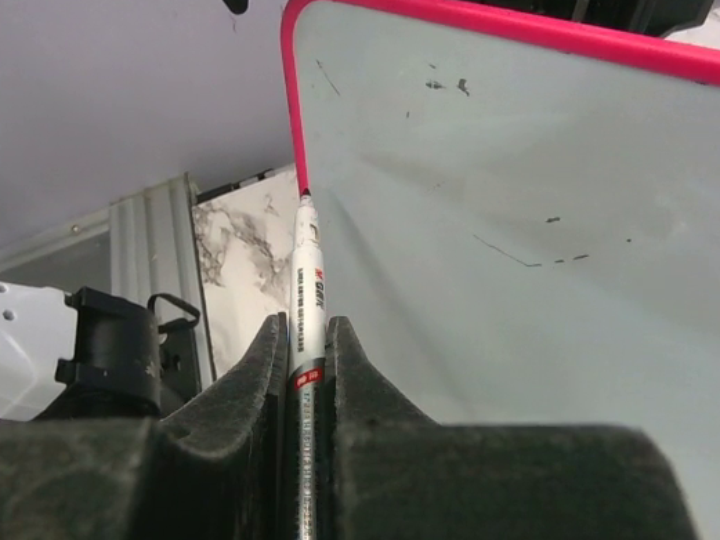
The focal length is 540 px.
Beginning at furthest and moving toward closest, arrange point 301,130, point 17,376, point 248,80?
point 248,80, point 17,376, point 301,130

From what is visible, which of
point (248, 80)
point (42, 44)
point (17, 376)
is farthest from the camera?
point (248, 80)

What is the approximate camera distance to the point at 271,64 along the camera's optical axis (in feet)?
1.691

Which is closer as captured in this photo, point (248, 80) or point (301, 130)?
point (301, 130)

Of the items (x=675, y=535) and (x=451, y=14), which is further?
(x=451, y=14)

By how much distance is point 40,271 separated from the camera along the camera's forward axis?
55.6 centimetres

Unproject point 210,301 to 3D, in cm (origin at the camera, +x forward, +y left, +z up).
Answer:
(48.8, 13.6, -2.9)

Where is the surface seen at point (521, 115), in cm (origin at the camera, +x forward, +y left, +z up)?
(15.5, -4.6, 4.4)

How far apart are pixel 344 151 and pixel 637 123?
11.4 centimetres

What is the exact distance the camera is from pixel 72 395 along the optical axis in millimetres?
287

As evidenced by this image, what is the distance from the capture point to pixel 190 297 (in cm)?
49.6

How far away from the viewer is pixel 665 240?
0.497ft

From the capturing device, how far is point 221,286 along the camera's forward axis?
1.627 feet

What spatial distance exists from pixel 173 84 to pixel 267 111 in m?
0.097

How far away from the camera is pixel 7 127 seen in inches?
19.04

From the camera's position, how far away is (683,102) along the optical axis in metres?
0.123

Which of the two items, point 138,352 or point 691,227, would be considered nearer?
point 691,227

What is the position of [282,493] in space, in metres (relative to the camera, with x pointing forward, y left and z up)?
(0.095, 0.014, -0.039)

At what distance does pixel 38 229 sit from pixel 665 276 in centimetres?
61.5

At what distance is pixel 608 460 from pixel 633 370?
0.171 meters

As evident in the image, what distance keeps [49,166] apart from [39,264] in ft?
0.354

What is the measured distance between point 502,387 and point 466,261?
2.48 inches

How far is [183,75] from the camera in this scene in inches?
19.61
